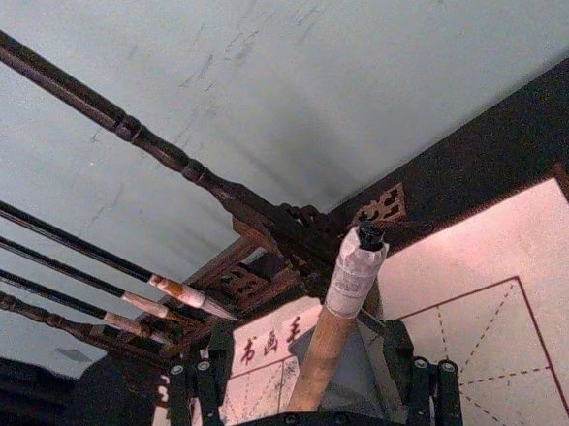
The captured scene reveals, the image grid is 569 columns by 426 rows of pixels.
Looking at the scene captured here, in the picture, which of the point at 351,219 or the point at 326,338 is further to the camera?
the point at 351,219

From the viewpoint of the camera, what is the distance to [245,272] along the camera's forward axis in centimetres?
28.7

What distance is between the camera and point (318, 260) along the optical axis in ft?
0.843

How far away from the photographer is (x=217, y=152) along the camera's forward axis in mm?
358

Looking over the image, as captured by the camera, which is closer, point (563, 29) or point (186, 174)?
point (186, 174)

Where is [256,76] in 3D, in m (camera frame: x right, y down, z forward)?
(-0.022, -0.106, 0.298)

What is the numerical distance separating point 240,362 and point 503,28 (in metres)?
0.360

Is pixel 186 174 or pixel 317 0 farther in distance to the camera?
pixel 317 0

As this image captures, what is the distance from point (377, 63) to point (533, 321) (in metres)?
0.198

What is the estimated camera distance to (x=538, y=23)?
9.87 inches

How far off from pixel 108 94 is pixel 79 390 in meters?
0.750

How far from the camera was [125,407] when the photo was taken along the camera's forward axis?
0.566 metres

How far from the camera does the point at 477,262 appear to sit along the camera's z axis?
9.15 inches

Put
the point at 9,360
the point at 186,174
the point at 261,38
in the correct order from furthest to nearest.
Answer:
the point at 9,360 → the point at 261,38 → the point at 186,174

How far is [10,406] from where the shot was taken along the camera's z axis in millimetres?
837

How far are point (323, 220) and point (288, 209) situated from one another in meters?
0.038

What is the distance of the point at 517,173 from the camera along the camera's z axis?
0.802 feet

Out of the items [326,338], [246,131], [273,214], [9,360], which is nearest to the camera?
[326,338]

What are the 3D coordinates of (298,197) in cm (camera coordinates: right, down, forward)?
(1.4, -1.6, 39.6)

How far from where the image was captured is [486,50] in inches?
10.49

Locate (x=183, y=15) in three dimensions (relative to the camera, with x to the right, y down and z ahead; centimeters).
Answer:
(-7.0, -13.9, 26.6)

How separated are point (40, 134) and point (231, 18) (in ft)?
0.727

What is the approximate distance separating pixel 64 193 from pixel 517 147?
0.432 m
